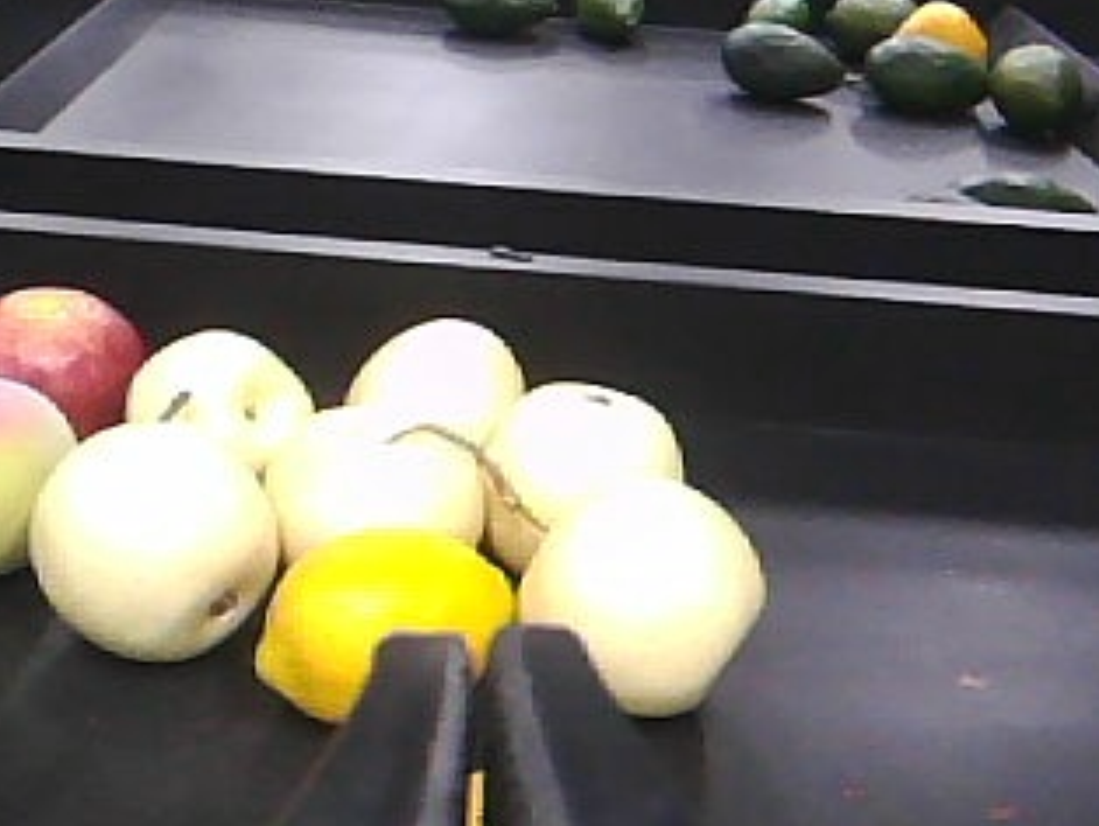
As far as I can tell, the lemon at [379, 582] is 575 mm from the camera.
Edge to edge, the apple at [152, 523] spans 81 mm.
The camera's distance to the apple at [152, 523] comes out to 591 mm.
